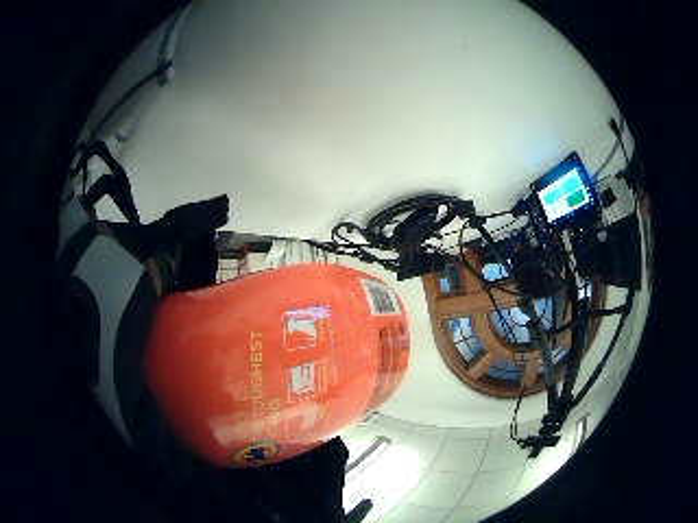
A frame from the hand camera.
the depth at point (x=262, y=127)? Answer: 0.081 metres
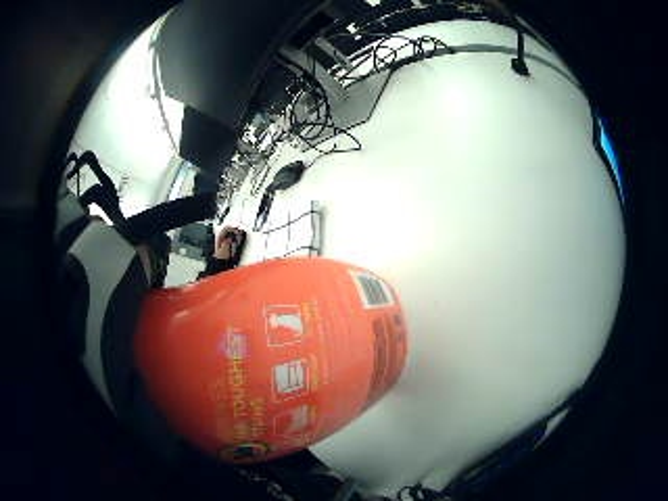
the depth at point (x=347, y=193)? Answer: 0.232 metres
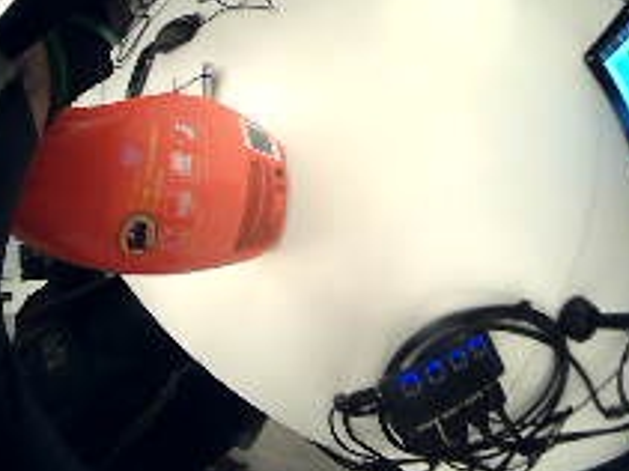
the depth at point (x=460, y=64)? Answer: 0.132 metres
